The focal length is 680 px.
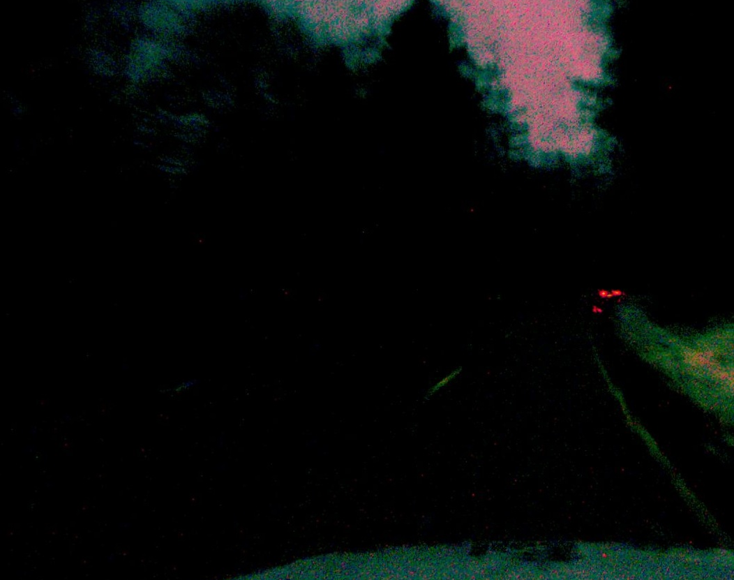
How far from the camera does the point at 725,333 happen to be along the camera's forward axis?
1367 centimetres

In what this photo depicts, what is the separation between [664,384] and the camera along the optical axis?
9496 mm

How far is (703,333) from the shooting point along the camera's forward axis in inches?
587

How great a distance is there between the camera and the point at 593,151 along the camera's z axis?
37121 mm

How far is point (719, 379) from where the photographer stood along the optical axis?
995 cm

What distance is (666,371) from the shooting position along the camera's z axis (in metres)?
10.3

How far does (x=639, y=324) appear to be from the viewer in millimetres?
25019

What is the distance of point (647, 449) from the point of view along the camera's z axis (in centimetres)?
639

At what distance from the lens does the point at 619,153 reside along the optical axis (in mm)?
26446
